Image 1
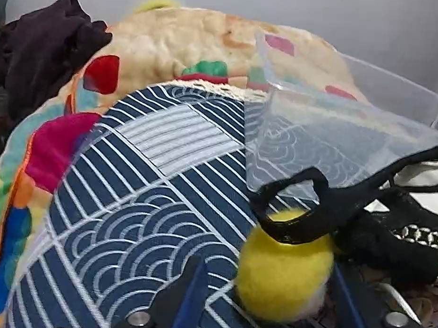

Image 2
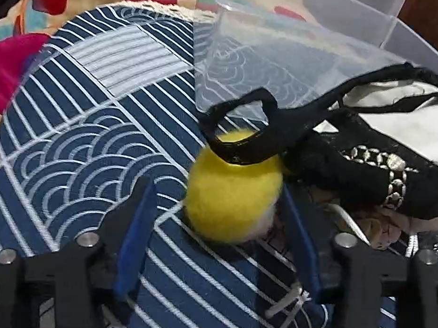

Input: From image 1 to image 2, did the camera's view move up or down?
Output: Down.
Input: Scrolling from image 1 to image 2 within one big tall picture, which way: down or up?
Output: Down.
